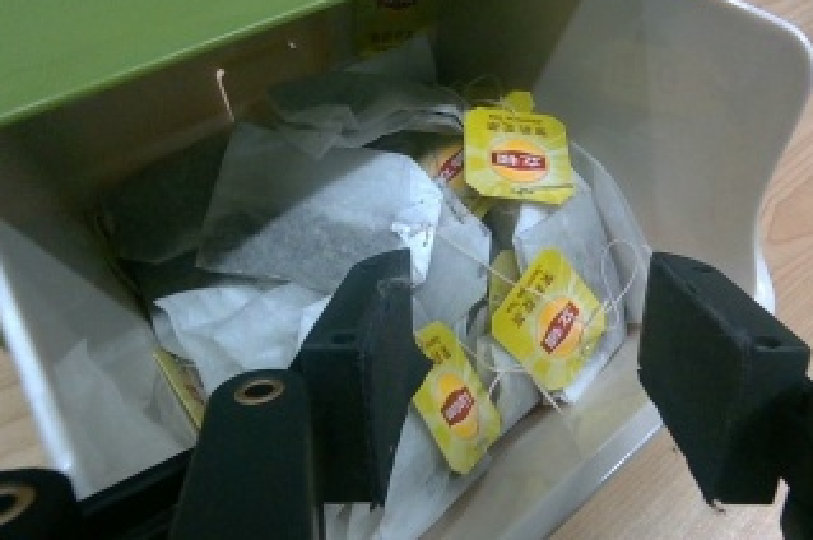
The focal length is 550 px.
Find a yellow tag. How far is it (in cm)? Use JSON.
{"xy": [549, 317], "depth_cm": 14.1}
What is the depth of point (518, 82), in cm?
17.3
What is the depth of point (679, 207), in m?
0.15
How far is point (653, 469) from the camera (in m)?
0.17
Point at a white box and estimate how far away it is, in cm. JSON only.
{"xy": [669, 70], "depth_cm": 13.0}
